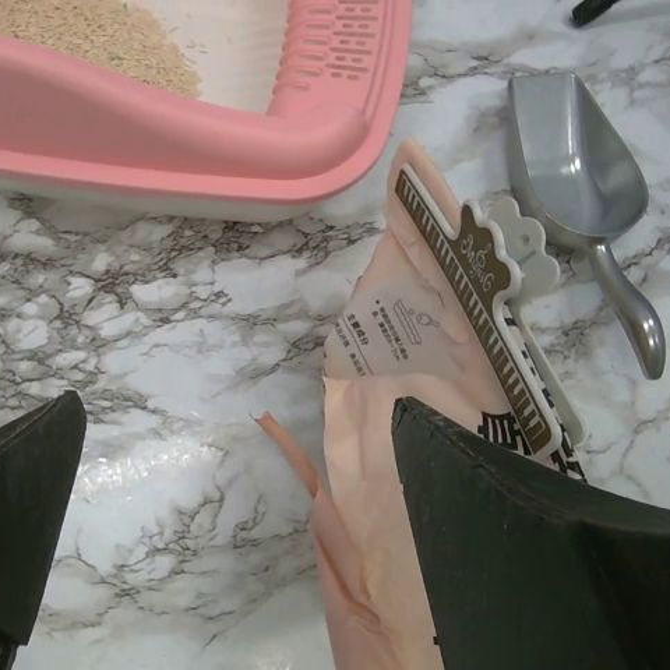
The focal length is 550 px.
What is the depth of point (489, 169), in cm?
41.4
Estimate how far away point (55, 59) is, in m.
0.262
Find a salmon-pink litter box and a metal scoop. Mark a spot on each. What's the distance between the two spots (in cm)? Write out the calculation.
Salmon-pink litter box: pixel (288, 124), depth: about 30.0 cm
Metal scoop: pixel (577, 177), depth: about 41.0 cm
Offset across the image: about 22.5 cm
Depth offset = 41.0 - 30.0 = 11.0 cm
Straight-line distance = sqrt(offset across the image^2 + depth offset^2) = sqrt(22.5^2 + 11.0^2) = 25.0 cm
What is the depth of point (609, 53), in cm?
44.5
